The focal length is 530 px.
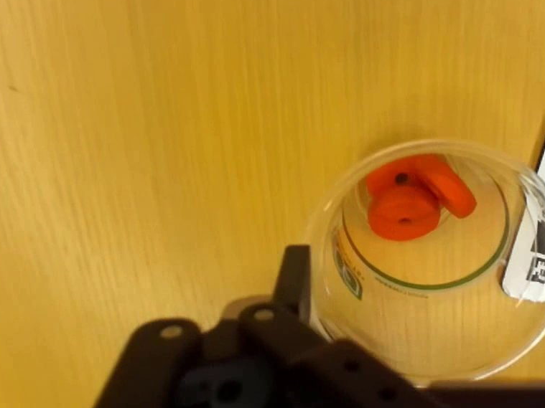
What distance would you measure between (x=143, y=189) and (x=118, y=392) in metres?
0.213

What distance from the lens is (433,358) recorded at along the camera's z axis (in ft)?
1.022

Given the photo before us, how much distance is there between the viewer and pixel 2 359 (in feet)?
1.155

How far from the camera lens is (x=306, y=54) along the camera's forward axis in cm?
26.5

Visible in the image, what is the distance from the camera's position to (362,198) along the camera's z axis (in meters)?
0.282

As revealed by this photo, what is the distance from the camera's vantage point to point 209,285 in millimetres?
315

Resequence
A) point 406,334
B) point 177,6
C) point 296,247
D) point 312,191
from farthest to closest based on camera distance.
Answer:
point 406,334
point 312,191
point 177,6
point 296,247

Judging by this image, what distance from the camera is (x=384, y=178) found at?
26.4 centimetres

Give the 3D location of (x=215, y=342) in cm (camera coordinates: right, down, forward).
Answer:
(-1.2, 3.0, 11.8)

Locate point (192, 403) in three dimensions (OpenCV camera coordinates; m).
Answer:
(-0.016, 0.041, 0.114)

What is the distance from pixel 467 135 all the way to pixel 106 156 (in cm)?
19.3

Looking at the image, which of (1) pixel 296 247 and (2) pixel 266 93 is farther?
(2) pixel 266 93

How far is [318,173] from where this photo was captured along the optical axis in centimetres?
28.4

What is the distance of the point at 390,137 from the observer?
0.891 ft

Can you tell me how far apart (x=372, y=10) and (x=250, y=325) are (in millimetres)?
192

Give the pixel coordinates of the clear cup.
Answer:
[440,330]

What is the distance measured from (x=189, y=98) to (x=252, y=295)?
117 millimetres

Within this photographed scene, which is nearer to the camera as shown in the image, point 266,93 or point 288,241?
point 266,93
